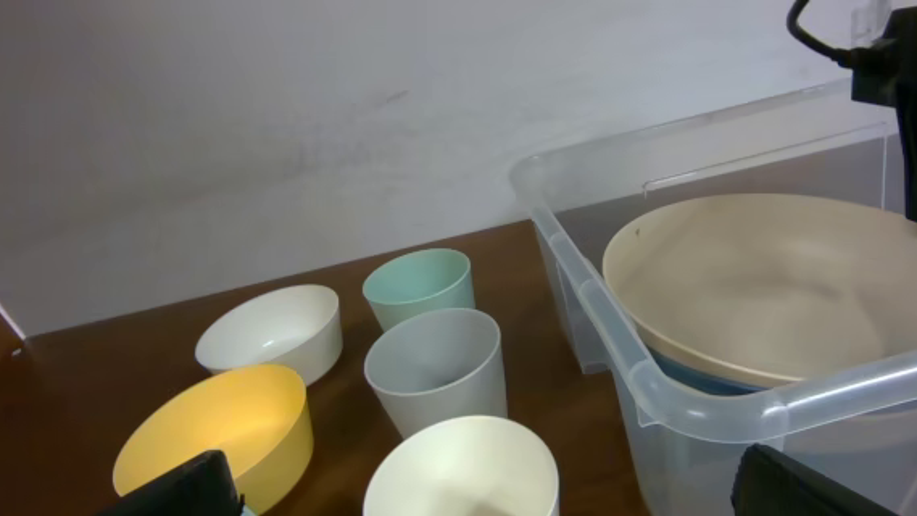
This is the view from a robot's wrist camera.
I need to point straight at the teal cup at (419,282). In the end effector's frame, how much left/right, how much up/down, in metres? left: 0.055, then down: 0.098
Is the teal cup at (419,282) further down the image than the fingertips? no
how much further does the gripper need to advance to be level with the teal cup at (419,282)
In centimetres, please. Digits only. 29.1
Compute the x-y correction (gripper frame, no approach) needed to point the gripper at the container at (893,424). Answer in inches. right: 4.9, then down: 1.4
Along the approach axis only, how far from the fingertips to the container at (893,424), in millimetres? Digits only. 55
